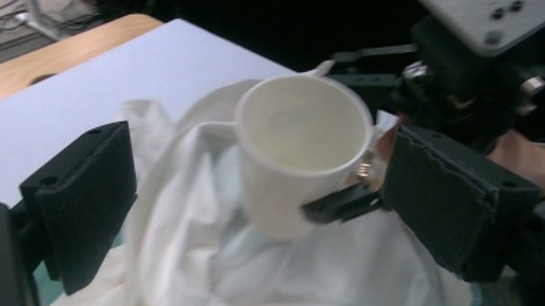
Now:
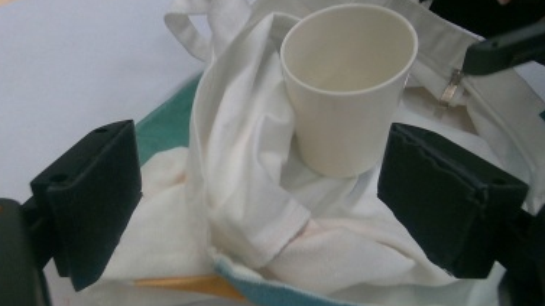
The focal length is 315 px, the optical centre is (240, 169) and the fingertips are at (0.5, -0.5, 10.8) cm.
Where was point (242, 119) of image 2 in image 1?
[175, 220]
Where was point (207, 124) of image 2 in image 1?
[142, 230]
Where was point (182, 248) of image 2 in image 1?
out of view
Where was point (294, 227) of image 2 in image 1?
out of view
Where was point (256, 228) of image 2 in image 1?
out of view
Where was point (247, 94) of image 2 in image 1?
[180, 197]
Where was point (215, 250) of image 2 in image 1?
out of view
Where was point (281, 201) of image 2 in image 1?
[201, 304]
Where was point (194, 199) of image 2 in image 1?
[129, 304]
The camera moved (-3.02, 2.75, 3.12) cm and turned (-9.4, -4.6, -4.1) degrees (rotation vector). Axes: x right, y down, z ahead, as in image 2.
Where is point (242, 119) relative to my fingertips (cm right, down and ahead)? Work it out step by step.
Match in image 1: (175, 220)
Lens distortion: small
With the camera's turn undone = (175, 220) rotated by (9.4, 4.6, 4.1) degrees = (200, 164)
Shift in y = 164 - 119 = 45 px
Pixels from centre = 164 - 169 = -5 px
Depth = (focal length * move down - pixels from centre * move ahead) / shift = (315 * 2.75 - (-5) * 3.12) / 45 = (866.25 - (-15.6)) / 45 = 881.85 / 45 = 19.6 cm
Right of the camera = (x - centre x) * depth / focal length = (242 - 240) * 19.6 / 315 = 0.1 cm
Down from the camera = (y - centre y) * depth / focal length = (119 - 169) * 19.6 / 315 = -3.1 cm
From the fingertips = (right, down, depth) - fingertips = (0.1, -3.1, 19.6) - (0.5, -0.5, 10.8) = (-0.4, -2.6, 8.8) cm
Between the fingers? no
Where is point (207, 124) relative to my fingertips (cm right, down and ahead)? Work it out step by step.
Match in image 1: (142, 230)
Lens distortion: small
With the camera's turn undone = (142, 230) rotated by (9.4, 4.6, 4.1) degrees = (168, 171)
Shift in y = 171 - 124 = 47 px
Pixels from centre = 171 - 169 = 2 px
Depth = (focal length * move down - pixels from centre * move ahead) / shift = (315 * 2.75 - 2 * 3.12) / 47 = (866.25 - 6.24) / 47 = 860.01 / 47 = 18.3 cm
Right of the camera = (x - centre x) * depth / focal length = (207 - 240) * 18.3 / 315 = -1.9 cm
Down from the camera = (y - centre y) * depth / focal length = (124 - 169) * 18.3 / 315 = -2.6 cm
From the fingertips = (right, down, depth) - fingertips = (-1.9, -2.6, 18.3) - (0.5, -0.5, 10.8) = (-2.4, -2.1, 7.5) cm
Between the fingers? no
